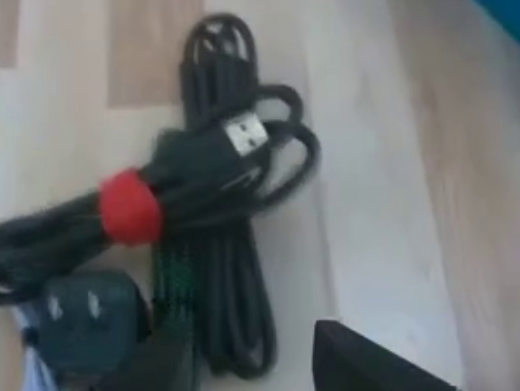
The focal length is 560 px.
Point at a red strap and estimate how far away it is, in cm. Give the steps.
Location: (132, 213)
Edges: (112, 178), (144, 243)
Size in the image = √((144 - 112)² + (243 - 178)²) = 72 px
Actual size ≈ 2.4 cm
Depth = focal length × actual size / size in the image = 560 × 2.4 / 72 = 18.7 cm
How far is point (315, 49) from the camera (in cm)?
25.6
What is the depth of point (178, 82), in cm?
25.3
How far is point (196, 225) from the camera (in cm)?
19.7
